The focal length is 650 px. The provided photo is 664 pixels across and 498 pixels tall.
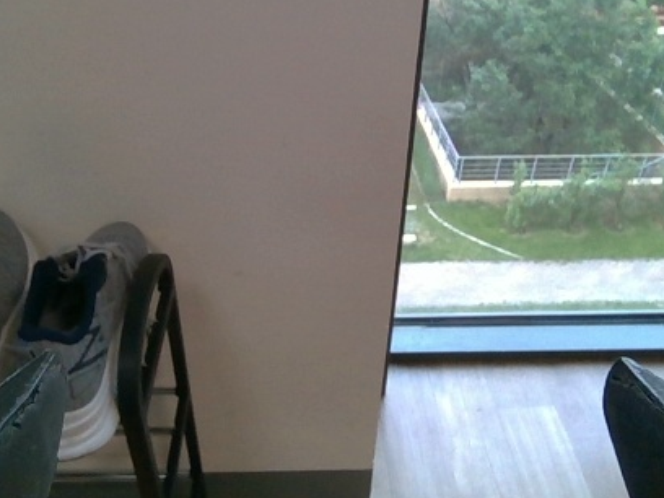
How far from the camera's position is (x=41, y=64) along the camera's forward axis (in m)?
0.561

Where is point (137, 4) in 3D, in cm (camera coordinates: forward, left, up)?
(54.0, 16.8, 21.1)

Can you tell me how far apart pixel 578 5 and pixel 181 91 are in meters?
0.630

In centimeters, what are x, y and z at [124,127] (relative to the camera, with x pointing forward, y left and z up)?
(60.3, 19.9, 11.6)

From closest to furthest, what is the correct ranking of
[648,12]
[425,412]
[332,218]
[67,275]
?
[67,275] → [332,218] → [648,12] → [425,412]

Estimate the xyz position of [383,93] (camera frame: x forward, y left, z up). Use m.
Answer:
(0.610, -0.047, 0.146)

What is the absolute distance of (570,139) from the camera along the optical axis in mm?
1081

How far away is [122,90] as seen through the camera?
0.582m

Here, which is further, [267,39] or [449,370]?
[449,370]

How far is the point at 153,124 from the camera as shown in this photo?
1.985 feet

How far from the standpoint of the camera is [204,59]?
1.883 feet

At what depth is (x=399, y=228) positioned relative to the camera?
2.295ft

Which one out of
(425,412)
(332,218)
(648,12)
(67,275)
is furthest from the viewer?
(425,412)

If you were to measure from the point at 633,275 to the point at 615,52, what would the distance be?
0.484 metres

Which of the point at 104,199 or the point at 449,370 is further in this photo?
the point at 449,370

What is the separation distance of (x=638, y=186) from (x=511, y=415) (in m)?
0.461

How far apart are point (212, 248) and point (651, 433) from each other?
24.46 inches

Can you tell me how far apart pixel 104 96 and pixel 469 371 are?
913 millimetres

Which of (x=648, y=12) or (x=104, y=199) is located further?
(x=648, y=12)

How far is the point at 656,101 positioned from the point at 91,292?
3.046ft

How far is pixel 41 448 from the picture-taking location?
8.8 centimetres

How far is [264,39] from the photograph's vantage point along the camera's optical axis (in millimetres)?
570

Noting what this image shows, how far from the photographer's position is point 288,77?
1.942ft
